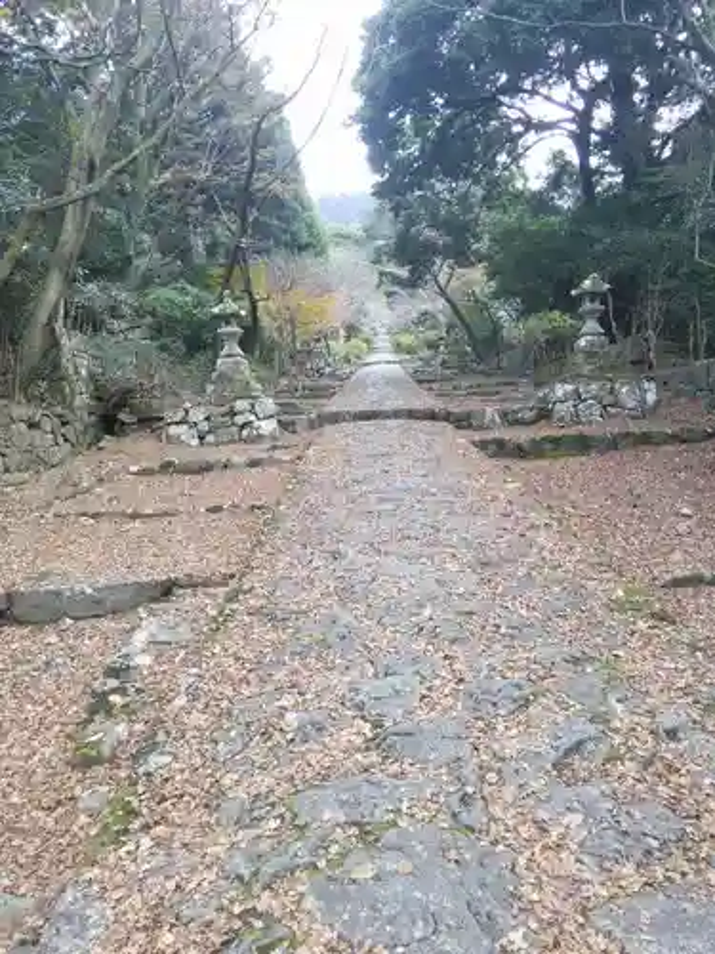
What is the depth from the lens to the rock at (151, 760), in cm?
250.0
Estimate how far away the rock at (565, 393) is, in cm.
927.0
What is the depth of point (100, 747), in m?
2.826
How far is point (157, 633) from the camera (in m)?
3.734
